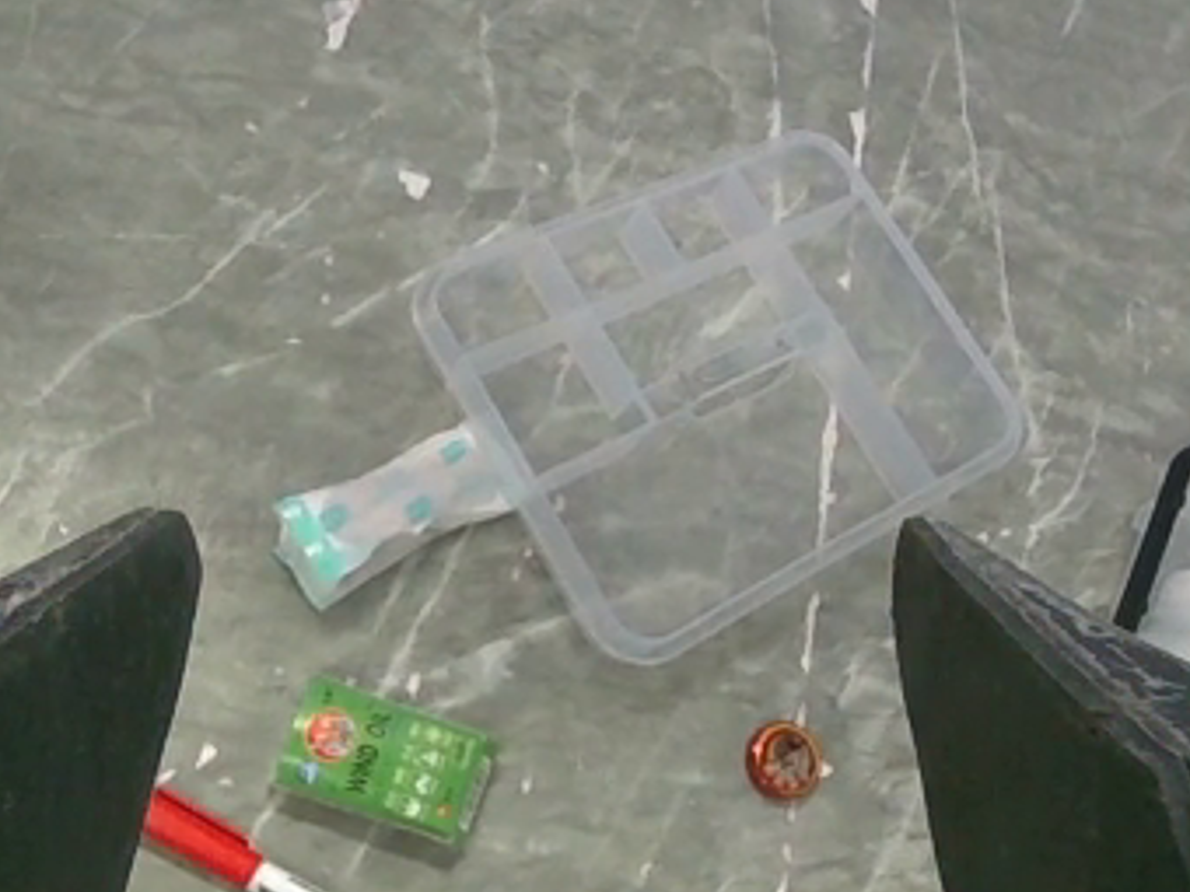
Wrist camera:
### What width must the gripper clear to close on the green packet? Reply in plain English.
For the green packet, the width is 3.3 centimetres.

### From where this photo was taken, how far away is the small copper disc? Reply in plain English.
From the lens, the small copper disc is about 46.5 centimetres away.

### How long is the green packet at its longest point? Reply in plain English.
At its longest, the green packet measures roughly 6.0 centimetres.

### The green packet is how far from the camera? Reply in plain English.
The estimated depth of the green packet from the camera is 40.6 centimetres.

